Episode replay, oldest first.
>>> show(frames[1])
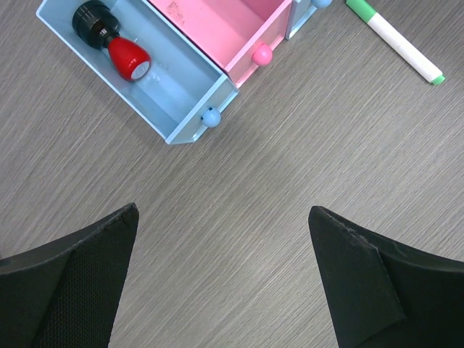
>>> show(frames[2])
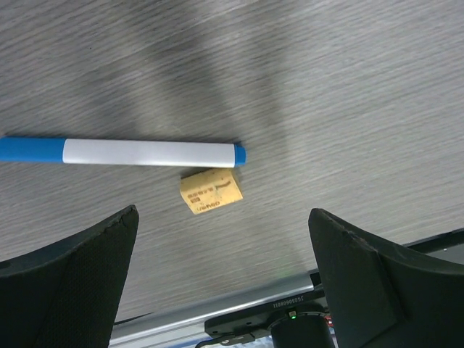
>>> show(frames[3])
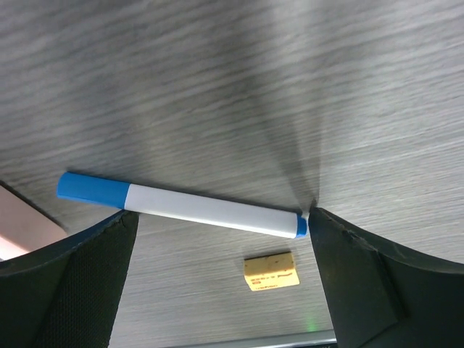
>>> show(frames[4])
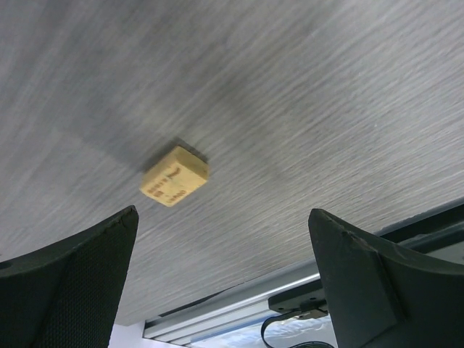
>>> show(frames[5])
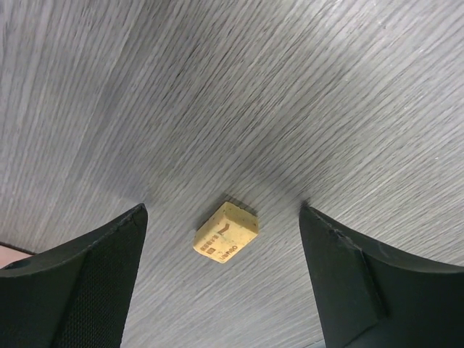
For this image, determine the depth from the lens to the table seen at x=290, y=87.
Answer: 111mm
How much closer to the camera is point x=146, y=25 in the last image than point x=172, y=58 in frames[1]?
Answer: 203mm
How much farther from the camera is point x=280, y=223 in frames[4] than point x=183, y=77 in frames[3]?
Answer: 104mm
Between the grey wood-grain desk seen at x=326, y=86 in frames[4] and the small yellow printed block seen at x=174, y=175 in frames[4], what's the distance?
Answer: 83mm
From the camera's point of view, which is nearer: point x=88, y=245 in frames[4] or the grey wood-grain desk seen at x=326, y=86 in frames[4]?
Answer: Point x=88, y=245 in frames[4]
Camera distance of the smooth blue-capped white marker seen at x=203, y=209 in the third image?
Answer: 139mm
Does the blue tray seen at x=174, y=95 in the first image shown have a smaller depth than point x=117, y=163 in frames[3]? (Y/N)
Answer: N
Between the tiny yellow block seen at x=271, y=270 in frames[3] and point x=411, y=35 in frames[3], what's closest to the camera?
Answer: Point x=411, y=35 in frames[3]
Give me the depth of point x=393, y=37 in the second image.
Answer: 130mm
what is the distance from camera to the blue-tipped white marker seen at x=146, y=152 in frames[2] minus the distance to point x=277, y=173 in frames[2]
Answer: -32mm
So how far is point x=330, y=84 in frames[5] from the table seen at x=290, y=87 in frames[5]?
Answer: 15mm
